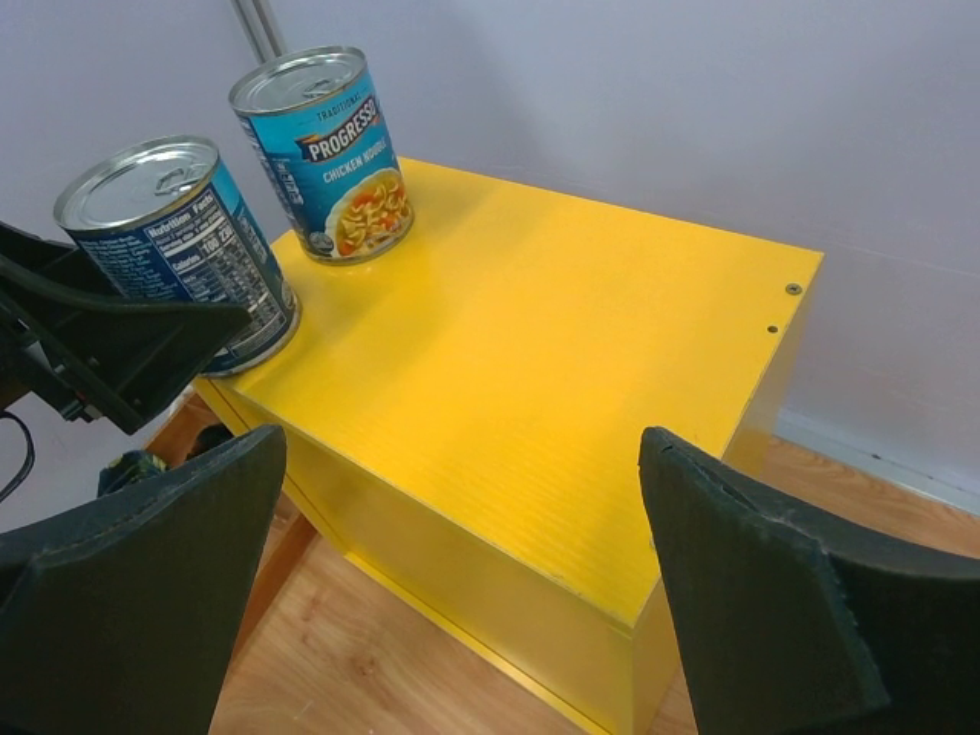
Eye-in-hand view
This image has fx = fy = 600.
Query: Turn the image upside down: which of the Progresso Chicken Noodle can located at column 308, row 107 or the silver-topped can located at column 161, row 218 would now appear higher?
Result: The silver-topped can.
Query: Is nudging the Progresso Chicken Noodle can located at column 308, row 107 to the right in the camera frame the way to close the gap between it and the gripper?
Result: Yes.
